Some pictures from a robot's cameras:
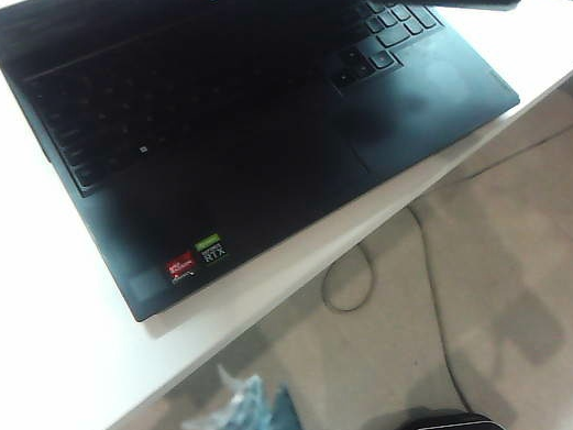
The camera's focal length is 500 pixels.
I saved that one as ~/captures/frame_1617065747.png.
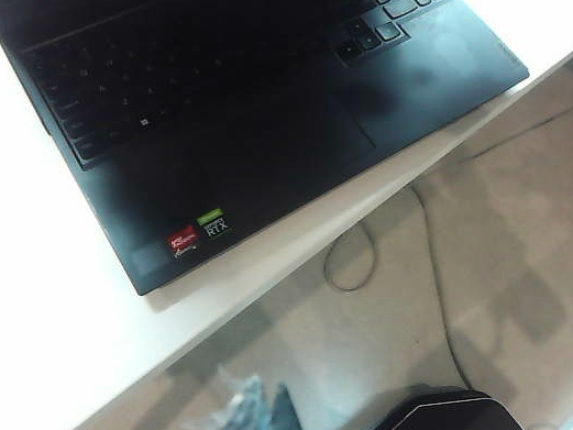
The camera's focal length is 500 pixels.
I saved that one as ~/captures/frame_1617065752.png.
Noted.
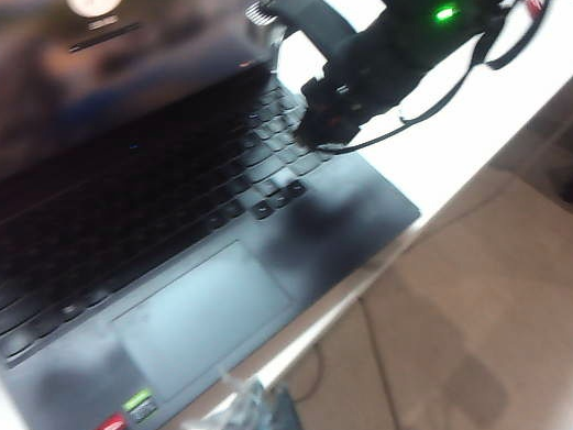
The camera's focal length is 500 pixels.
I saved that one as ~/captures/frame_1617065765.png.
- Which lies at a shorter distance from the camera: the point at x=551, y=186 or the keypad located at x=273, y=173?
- the keypad located at x=273, y=173
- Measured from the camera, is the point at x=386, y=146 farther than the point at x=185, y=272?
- yes
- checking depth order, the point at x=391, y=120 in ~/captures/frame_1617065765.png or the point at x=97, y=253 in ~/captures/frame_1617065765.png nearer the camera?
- the point at x=97, y=253 in ~/captures/frame_1617065765.png
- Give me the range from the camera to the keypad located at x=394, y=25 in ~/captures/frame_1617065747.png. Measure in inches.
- 17.7 inches
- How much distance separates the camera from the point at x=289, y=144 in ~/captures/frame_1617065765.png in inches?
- 20.1 inches
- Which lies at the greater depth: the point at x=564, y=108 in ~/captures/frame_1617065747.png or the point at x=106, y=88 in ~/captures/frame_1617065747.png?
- the point at x=564, y=108 in ~/captures/frame_1617065747.png
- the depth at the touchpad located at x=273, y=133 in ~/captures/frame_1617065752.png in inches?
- 14.7 inches
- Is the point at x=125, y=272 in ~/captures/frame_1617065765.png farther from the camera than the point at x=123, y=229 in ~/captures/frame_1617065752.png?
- yes
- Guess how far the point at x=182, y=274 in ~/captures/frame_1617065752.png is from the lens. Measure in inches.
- 13.0 inches
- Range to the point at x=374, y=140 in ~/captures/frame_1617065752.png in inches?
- 14.8 inches
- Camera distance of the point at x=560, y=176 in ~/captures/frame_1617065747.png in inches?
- 52.3 inches
